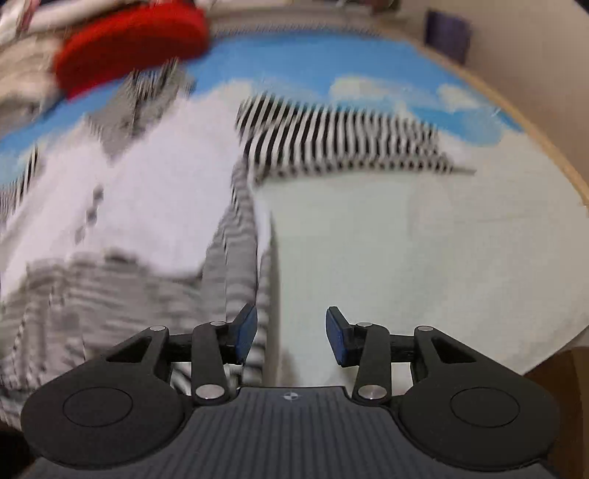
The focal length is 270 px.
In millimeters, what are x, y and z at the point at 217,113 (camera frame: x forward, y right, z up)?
(454, -132, 243)

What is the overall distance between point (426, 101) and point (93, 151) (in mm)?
716

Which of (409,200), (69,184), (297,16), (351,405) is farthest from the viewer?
(297,16)

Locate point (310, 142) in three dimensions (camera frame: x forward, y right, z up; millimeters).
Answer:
(359, 28, 141)

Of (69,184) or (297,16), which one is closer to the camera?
(69,184)

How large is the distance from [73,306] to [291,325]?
0.226m

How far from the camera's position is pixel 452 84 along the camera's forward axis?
1.962 feet

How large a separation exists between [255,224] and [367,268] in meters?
0.115

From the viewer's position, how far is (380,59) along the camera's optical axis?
696 mm

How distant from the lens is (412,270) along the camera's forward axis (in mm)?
256

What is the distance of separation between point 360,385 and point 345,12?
5.109 ft

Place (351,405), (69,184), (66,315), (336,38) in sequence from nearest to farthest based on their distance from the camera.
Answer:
(351,405)
(66,315)
(69,184)
(336,38)

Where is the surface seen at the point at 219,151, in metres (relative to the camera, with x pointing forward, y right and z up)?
(0.377, -0.102, 0.138)

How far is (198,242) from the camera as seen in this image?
10.89 inches

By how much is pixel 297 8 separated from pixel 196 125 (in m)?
1.108

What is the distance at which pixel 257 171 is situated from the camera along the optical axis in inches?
13.25

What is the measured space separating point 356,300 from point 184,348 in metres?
0.183

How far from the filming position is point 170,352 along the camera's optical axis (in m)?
0.081

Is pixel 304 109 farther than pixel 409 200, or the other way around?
pixel 304 109

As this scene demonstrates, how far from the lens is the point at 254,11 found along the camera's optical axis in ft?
3.156

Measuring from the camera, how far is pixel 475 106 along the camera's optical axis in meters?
0.516

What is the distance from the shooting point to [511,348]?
0.196 m

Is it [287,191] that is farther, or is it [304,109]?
[304,109]
